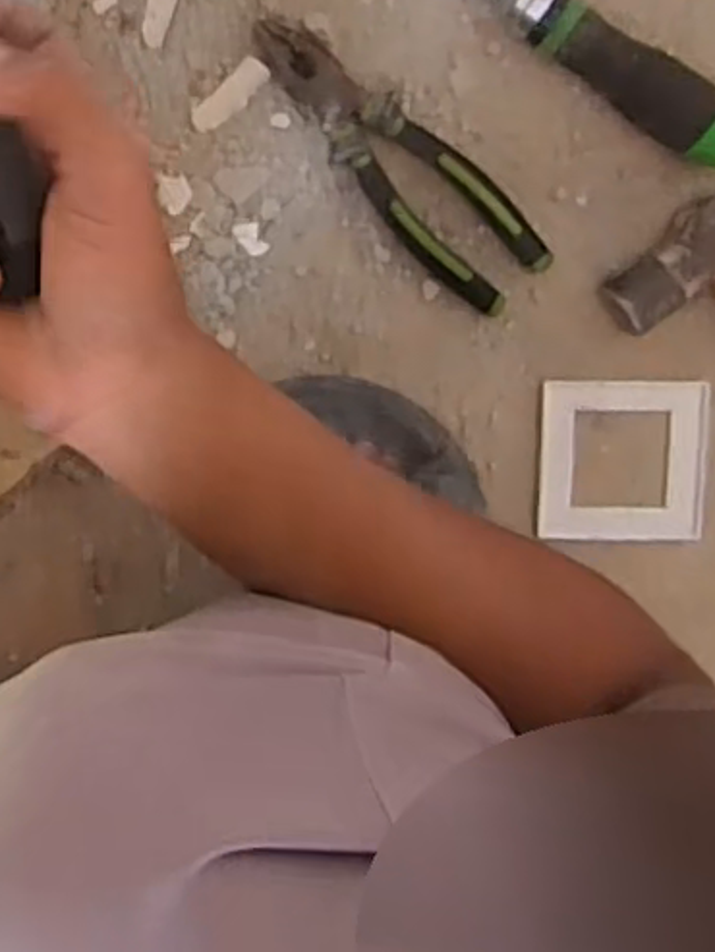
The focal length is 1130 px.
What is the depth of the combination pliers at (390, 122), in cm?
58.7
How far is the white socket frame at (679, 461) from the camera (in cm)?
60.6
